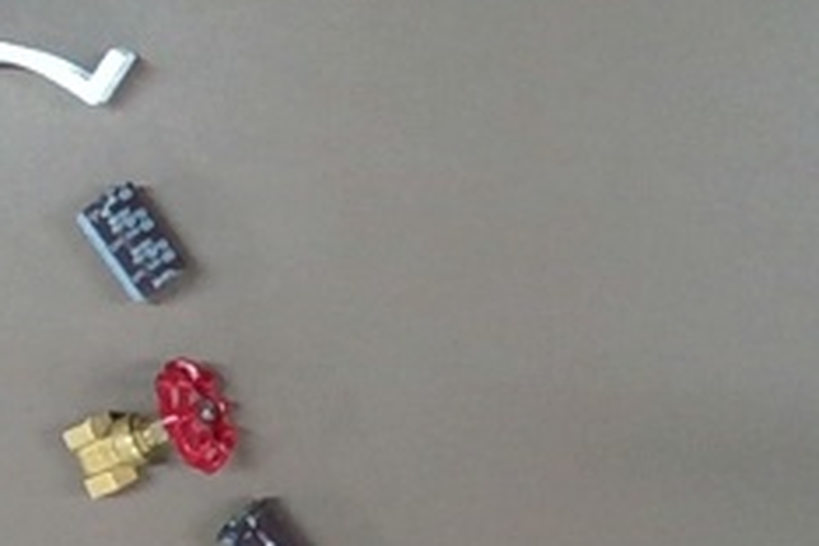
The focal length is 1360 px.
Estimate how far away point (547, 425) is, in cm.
62.2
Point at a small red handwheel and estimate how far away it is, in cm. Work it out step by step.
Pixel: (190, 390)
Endpoints: (171, 361), (222, 464)
Size in pixels = √((222 − 171)² + (464 − 361)²) = 115 px
Actual size ≈ 5.0 cm
Depth = focal length × actual size / size in pixels = 1360 × 5.0 / 115 = 59.1 cm
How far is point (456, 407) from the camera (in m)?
0.623
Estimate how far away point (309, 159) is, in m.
0.608
